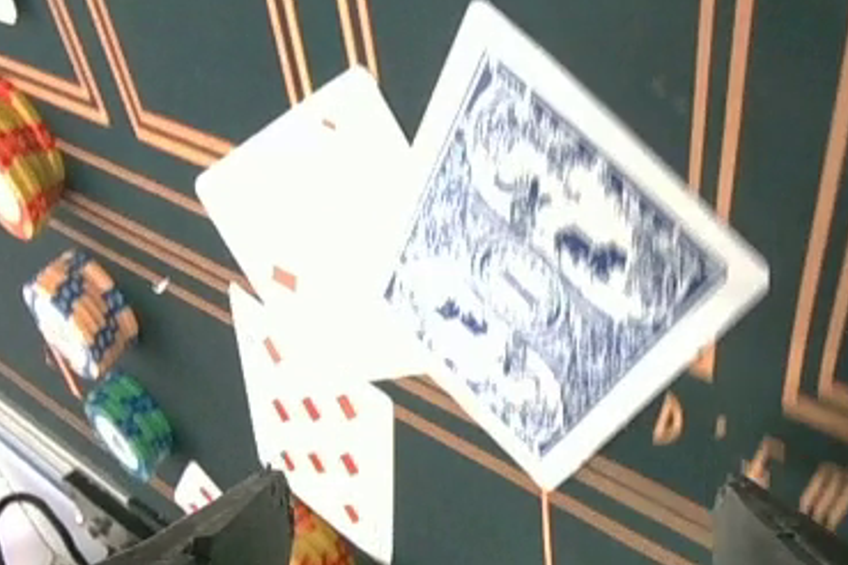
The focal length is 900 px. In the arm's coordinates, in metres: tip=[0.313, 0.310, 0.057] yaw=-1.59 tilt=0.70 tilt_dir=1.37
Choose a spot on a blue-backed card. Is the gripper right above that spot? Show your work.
Blue-backed card: pixel (564, 276)
Spot straight below the gripper: (619, 383)
Offset right in the picture: about -0.013 m
Offset up in the picture: about 0.019 m
Picture right, in the arm's axes = (cos(yaw), sin(yaw)) = (cos(-1.59), sin(-1.59)) = (-0.019, -1.000)
Picture up, in the arm's axes = (-sin(yaw), cos(yaw)) = (1.000, -0.019)
Move = offset right * picture right + offset up * picture up = -0.013 * (-0.019, -1.000) + 0.019 * (1.000, -0.019) = (0.019, 0.013) m
Target = tip + move = (0.313, 0.310) + (0.019, 0.013) = (0.332, 0.323) m
Length of the move = sqrt(0.019^2 + 0.013^2) = 0.023 m
Lined up (within 0.02 m)? 0.023 >= 0.02, so no
